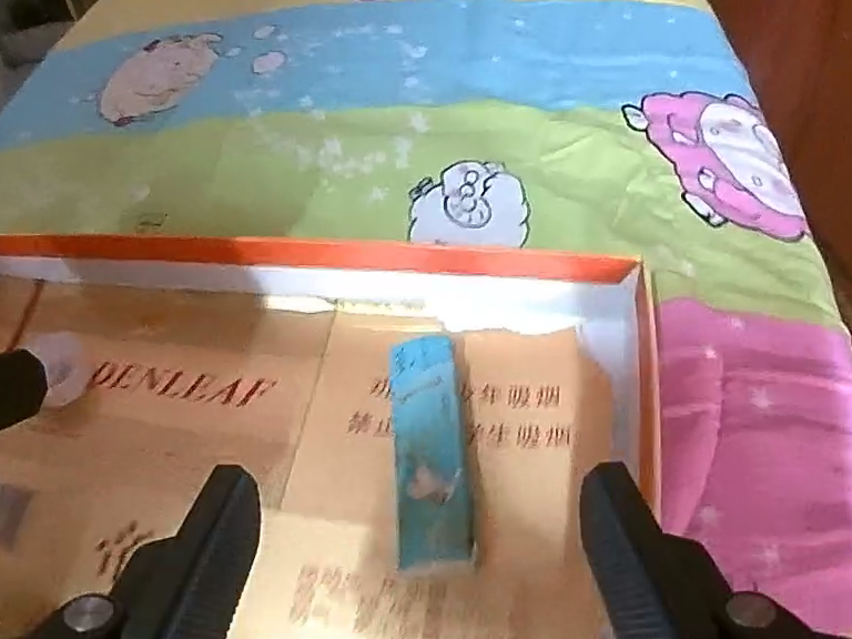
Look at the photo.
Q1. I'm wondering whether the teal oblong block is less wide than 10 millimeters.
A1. No

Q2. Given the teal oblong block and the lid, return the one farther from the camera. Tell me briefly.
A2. It would be the lid.

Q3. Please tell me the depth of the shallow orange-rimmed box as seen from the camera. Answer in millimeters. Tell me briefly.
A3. Roughly 243 millimeters.

